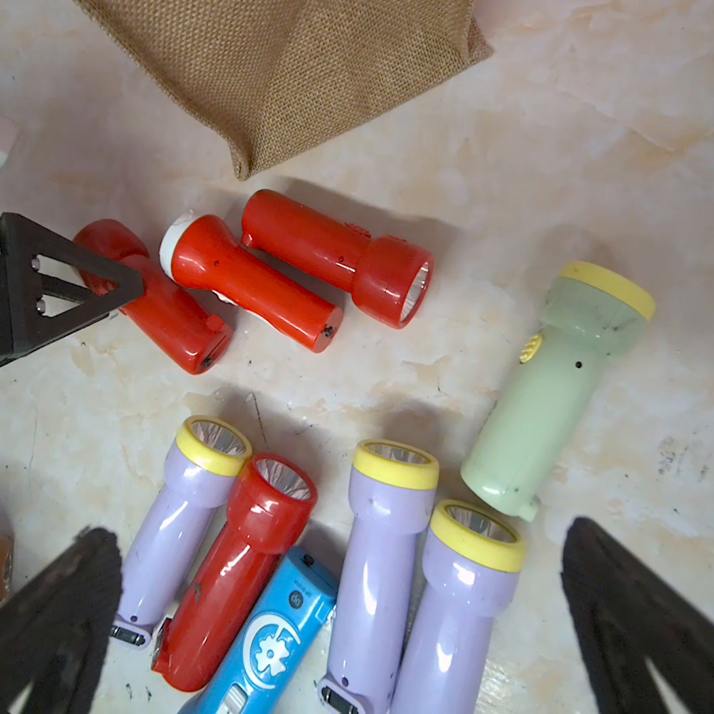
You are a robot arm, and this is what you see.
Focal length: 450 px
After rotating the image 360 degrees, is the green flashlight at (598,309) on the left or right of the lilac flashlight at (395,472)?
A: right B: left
A
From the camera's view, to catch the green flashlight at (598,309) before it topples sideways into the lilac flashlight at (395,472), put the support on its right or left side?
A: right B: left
B
